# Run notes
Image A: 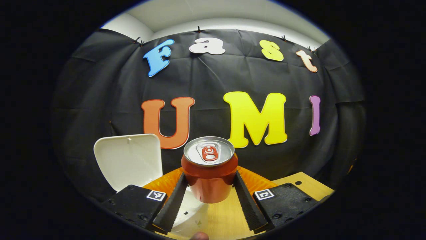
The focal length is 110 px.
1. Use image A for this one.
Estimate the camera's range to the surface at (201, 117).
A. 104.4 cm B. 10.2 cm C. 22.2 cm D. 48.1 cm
D
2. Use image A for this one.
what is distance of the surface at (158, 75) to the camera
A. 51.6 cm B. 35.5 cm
A
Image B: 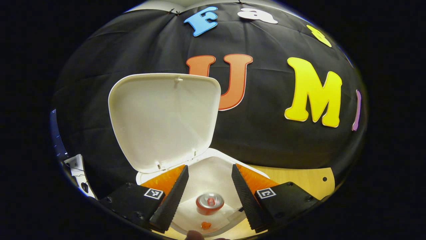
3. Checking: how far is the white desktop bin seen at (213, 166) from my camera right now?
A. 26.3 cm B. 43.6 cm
A
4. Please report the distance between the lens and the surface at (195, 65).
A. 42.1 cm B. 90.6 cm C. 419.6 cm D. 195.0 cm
A
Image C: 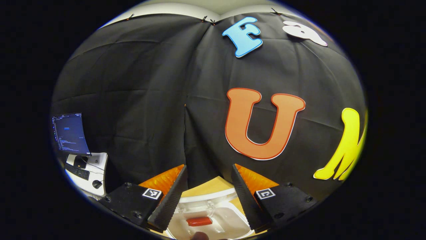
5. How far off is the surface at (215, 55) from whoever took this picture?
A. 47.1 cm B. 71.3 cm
A
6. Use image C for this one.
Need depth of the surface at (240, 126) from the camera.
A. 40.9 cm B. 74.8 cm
A
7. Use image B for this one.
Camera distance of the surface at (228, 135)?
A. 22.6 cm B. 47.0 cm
B
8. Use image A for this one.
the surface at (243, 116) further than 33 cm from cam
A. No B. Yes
B
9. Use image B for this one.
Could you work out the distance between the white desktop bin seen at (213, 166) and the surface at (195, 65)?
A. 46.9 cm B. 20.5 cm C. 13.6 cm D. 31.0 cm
A
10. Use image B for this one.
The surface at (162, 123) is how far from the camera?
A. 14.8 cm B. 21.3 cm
A
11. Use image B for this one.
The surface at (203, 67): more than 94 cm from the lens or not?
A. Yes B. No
B
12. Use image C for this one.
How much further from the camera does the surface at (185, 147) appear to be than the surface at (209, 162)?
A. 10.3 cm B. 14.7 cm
A
